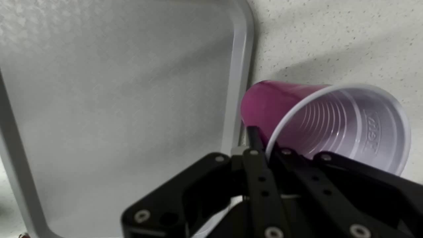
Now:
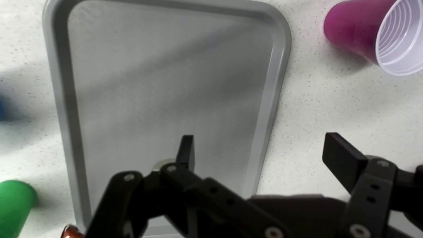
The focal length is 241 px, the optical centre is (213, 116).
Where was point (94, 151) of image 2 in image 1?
[38, 156]
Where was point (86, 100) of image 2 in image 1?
[19, 100]
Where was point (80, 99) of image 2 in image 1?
[13, 98]
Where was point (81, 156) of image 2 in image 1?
[25, 162]
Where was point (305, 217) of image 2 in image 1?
on the gripper
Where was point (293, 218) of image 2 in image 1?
on the gripper
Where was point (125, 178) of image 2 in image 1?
on the gripper
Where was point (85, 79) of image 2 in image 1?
[14, 76]
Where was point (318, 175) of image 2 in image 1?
hidden
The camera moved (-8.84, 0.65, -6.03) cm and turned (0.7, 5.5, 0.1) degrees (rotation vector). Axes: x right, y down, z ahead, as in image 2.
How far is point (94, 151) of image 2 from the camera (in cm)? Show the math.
Same point in image 1: (38, 156)
Lens distortion: small
Corrected for the turn = (38, 156) rotated by (-0.7, -5.5, -0.1) degrees = (0, 163)
Shift in x = 0 - 94 = -94 px
Pixels from centre = 0 - 213 = -213 px
Depth = (focal length * move right - pixels from centre * move ahead) / shift = (241 * (-8.84) - (-213) * (-6.03)) / (-94) = (-2130.44 - 1284.39) / (-94) = -3414.83 / (-94) = 36.3 cm
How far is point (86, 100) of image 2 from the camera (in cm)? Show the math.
Same point in image 1: (19, 100)
Lens distortion: small
Corrected for the turn = (19, 100) rotated by (-0.7, -5.5, -0.1) degrees = (-22, 102)
Shift in x = -22 - 86 = -108 px
Pixels from centre = -22 - 213 = -235 px
Depth = (focal length * move right - pixels from centre * move ahead) / shift = (241 * (-8.84) - (-235) * (-6.03)) / (-108) = (-2130.44 - 1417.05) / (-108) = -3547.49 / (-108) = 32.8 cm
